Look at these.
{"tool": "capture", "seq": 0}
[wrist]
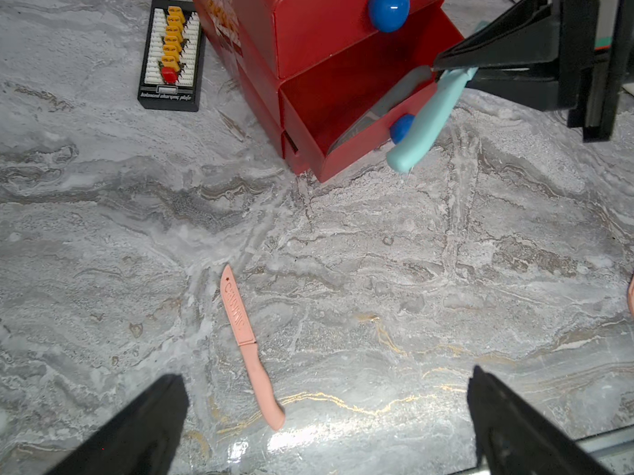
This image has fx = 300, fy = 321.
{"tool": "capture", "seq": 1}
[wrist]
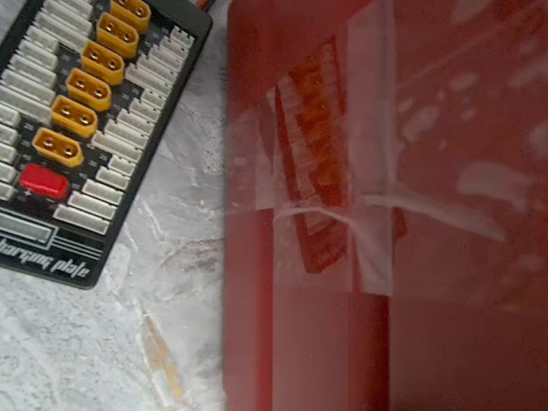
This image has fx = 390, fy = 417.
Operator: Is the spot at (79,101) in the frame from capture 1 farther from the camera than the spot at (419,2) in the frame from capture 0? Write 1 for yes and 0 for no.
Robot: 0
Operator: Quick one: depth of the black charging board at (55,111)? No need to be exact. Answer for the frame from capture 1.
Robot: approx. 19 cm
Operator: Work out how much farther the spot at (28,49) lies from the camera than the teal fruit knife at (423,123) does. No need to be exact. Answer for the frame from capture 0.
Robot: approx. 20 cm
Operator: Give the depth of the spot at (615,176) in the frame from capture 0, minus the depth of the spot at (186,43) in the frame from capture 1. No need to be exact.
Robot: 20 cm
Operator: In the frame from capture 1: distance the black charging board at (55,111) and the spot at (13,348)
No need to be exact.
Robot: approx. 10 cm
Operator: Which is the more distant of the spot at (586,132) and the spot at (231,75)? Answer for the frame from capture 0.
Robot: the spot at (231,75)
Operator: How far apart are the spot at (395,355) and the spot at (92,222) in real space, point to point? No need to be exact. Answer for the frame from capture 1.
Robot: approx. 16 cm
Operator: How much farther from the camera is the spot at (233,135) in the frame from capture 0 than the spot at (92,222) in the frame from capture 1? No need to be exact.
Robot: 19 cm
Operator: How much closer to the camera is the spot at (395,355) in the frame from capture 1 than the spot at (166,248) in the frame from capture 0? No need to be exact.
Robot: 28 cm
